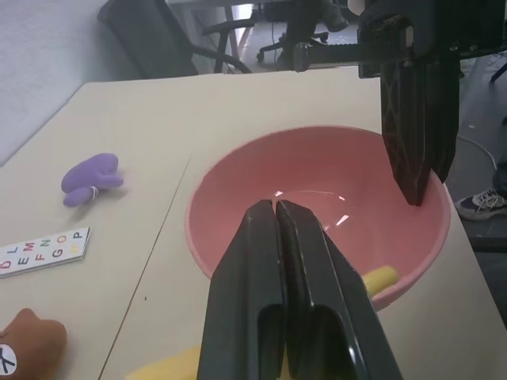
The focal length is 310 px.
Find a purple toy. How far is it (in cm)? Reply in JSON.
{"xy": [93, 176], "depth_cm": 50.3}
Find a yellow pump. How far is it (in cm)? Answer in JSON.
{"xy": [377, 279], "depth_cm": 10.6}
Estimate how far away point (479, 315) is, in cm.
30.2
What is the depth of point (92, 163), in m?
0.521
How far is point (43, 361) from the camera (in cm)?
31.2
